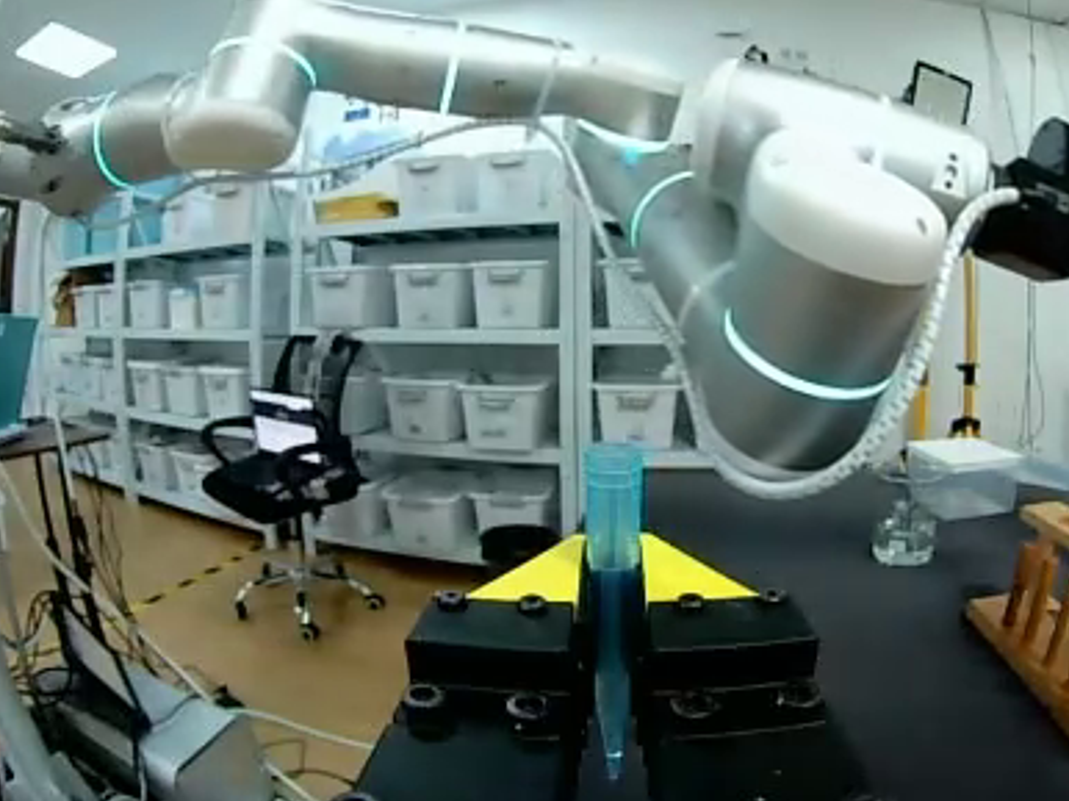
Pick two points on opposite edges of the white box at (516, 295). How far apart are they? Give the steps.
Real size ~ 29.0 cm
Opposite edges: (474, 295), (555, 295)
Size in pixels = 555 - 474 = 81 px
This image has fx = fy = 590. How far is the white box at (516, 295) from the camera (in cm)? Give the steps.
Distance = focal length * real size / size in pixels = 590 * 29.0 / 81 = 211.2 cm
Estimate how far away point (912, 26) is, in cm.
232.8
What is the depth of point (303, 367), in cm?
191.2
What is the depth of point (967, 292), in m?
1.91
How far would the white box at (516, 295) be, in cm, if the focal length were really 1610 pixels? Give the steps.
Distance = focal length * real size / size in pixels = 1610 * 29.0 / 81 = 576.4 cm
